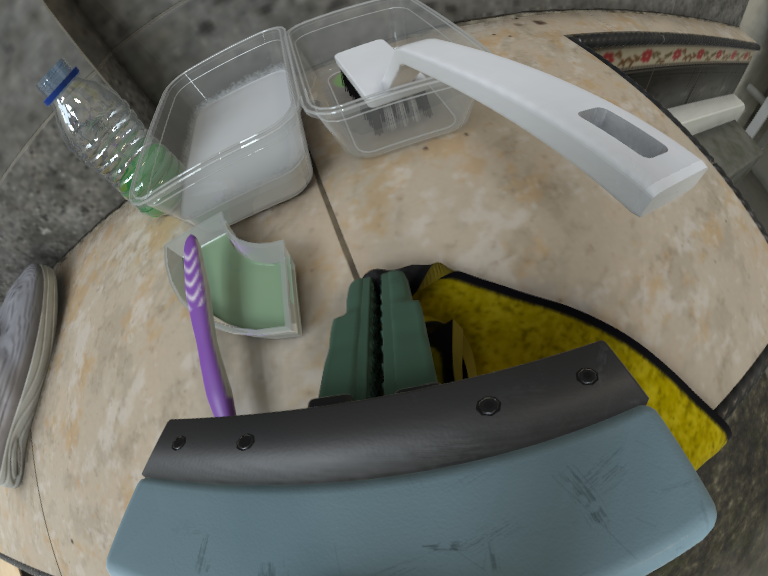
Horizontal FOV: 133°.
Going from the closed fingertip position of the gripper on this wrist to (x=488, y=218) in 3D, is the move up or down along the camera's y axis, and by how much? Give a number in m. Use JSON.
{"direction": "up", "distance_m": 0.041}

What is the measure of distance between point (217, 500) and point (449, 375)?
8.4cm

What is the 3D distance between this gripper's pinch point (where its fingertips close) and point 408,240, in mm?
42

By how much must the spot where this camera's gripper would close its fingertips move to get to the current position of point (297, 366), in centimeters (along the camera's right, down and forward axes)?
(-4.3, 3.8, 1.1)

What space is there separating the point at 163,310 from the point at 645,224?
0.322 metres

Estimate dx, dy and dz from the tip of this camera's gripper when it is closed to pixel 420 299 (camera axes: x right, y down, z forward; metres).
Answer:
(0.019, 0.003, 0.008)

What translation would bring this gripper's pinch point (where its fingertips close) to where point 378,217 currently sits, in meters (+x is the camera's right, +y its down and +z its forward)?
(-0.002, -0.043, 0.036)

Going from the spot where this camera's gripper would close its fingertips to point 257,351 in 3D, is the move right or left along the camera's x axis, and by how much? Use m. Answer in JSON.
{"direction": "left", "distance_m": 0.068}

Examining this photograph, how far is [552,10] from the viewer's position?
26.7 cm

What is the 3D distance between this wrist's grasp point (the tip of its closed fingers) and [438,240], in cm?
4.8

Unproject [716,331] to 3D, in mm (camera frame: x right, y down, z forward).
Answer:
(196, 26, 123)

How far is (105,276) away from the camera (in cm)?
22.6

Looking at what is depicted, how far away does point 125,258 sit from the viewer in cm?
22.7

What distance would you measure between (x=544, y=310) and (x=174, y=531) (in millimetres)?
159

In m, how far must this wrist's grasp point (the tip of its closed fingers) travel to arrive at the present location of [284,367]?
0.065

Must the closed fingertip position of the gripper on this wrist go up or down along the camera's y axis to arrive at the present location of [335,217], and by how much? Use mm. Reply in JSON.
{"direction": "up", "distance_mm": 45}

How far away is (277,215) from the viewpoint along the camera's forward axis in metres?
0.205

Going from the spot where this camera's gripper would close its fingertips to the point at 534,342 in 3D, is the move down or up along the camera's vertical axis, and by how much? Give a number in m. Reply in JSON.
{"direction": "down", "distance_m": 0.023}

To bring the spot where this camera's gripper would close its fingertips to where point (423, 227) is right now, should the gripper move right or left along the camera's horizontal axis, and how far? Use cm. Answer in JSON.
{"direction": "right", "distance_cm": 2.3}

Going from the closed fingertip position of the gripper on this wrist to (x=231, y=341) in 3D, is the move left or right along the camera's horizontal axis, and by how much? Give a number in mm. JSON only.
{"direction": "left", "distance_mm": 87}
